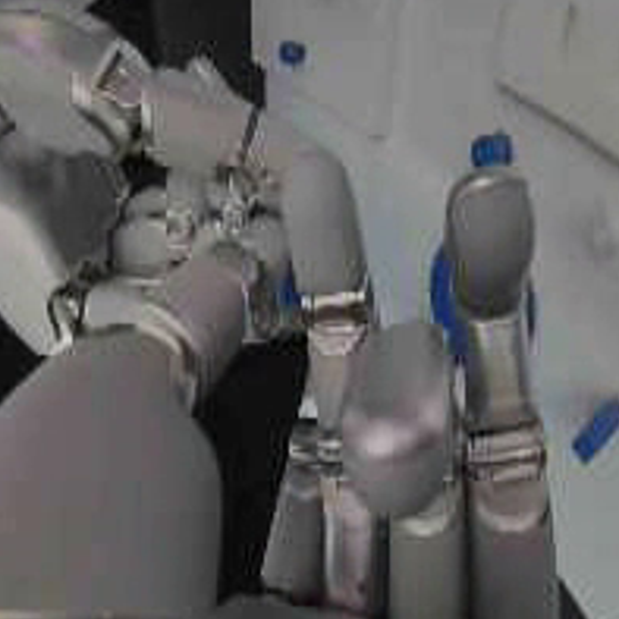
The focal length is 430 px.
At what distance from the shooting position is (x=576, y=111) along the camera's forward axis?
0.474 ft

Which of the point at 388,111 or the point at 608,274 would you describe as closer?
the point at 608,274

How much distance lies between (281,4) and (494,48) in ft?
0.536

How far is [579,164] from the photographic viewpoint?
0.506ft

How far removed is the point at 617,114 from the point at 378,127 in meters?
0.136

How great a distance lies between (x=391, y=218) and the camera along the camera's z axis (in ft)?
0.880

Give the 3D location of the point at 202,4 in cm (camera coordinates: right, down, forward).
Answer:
(-11.0, -27.4, 42.6)

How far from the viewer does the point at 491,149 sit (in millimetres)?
175

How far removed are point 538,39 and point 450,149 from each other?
0.227ft

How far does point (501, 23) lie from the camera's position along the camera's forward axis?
0.160m

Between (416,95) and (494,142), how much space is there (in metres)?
0.058

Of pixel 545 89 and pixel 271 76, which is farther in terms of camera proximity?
pixel 271 76

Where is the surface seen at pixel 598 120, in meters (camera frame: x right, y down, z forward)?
(0.109, -0.058, 0.138)

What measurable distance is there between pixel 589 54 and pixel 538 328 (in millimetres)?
105

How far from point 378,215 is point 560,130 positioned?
135mm

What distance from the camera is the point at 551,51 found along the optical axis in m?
0.145

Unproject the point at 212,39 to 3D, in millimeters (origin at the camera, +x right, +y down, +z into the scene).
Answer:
(-100, -240, 432)

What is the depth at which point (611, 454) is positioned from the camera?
6.86 inches

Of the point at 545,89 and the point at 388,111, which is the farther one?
the point at 388,111

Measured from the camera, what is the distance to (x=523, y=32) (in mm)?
153

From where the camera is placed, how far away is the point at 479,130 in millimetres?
192
